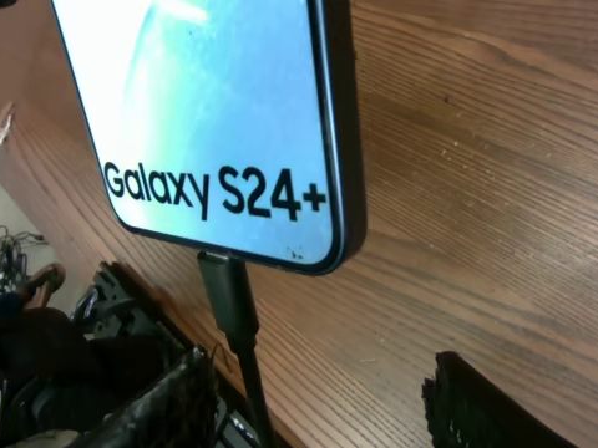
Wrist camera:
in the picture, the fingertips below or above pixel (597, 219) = below
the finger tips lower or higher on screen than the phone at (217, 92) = lower
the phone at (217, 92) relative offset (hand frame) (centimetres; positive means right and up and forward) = (-1.9, 6.3, -0.2)
